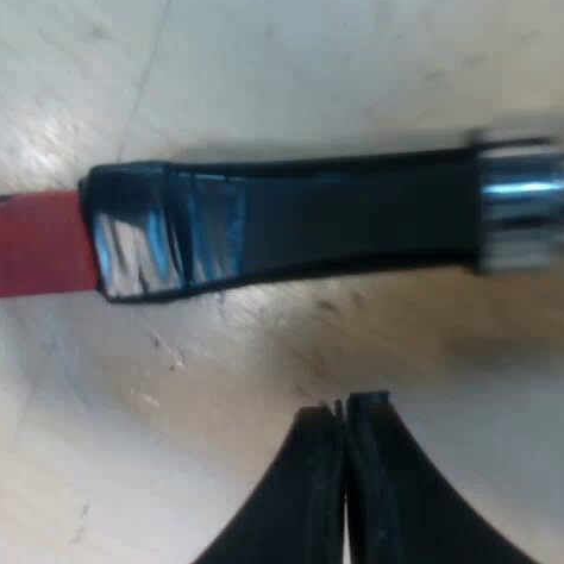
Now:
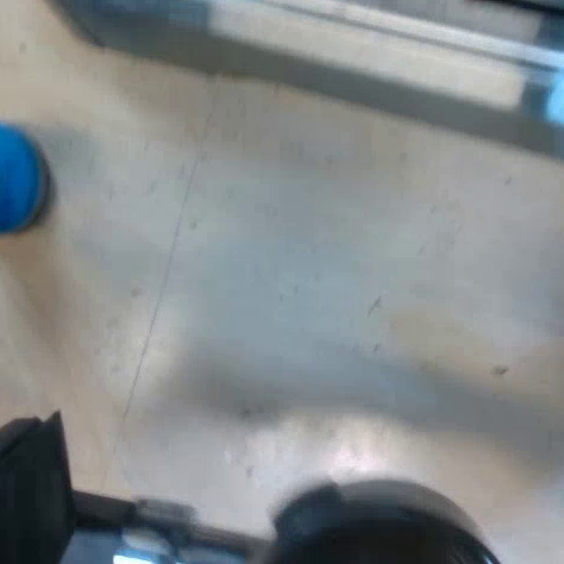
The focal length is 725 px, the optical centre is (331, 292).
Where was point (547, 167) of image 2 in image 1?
out of view
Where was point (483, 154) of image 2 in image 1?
out of view
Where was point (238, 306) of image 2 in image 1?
[330, 122]
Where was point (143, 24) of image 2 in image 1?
out of view
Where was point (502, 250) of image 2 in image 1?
out of view
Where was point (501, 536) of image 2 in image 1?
out of view
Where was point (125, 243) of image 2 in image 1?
out of view
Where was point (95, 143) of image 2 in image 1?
out of view
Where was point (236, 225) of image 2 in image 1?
out of view
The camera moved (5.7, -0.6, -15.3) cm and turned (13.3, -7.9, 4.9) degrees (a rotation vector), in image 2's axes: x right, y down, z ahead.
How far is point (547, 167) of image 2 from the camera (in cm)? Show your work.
Same point in image 1: out of view, so can't triangulate
Estimated depth ≈ 26.0 cm
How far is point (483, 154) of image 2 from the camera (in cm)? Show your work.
Same point in image 1: out of view, so can't triangulate
Estimated depth ≈ 26.7 cm
